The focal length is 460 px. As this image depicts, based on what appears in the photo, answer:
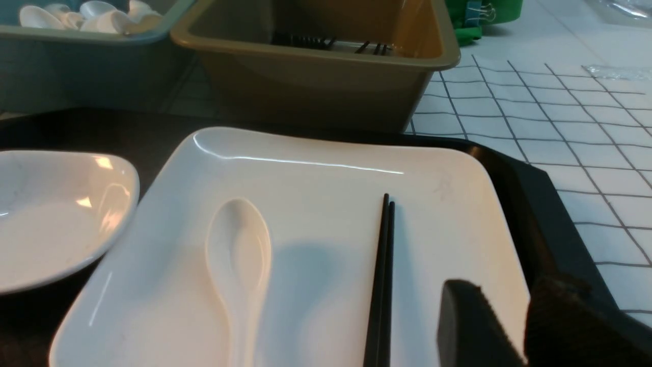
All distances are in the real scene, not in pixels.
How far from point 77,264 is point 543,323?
242mm

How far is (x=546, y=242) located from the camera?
0.30 meters

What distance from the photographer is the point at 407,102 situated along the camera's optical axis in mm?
401

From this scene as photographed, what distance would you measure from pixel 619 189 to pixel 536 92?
180 mm

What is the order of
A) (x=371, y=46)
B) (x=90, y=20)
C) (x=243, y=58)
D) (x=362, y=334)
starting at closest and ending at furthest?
(x=362, y=334)
(x=243, y=58)
(x=90, y=20)
(x=371, y=46)

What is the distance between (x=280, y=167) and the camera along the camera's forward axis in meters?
0.38

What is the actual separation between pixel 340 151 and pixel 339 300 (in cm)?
13.9

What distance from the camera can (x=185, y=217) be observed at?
0.33m

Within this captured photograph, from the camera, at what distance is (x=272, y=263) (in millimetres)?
294

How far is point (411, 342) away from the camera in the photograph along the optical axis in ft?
0.86

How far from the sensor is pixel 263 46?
364 mm

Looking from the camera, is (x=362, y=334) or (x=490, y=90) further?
(x=490, y=90)

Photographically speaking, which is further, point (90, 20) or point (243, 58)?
point (90, 20)

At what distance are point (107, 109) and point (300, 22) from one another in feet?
0.96

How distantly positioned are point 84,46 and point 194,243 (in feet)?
0.61

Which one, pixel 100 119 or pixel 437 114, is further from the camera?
pixel 437 114

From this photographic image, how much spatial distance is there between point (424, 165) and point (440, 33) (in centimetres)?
12.5

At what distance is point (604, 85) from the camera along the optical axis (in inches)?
22.03

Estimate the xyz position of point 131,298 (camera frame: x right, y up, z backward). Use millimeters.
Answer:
(-117, -61, -267)

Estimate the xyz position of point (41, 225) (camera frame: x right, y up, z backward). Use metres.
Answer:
(-0.197, -0.022, -0.312)

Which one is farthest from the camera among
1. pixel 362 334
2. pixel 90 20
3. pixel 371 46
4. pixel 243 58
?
pixel 371 46

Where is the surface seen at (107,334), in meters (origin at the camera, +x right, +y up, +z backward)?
(-0.120, -0.075, -0.245)

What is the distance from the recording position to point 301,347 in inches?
10.10
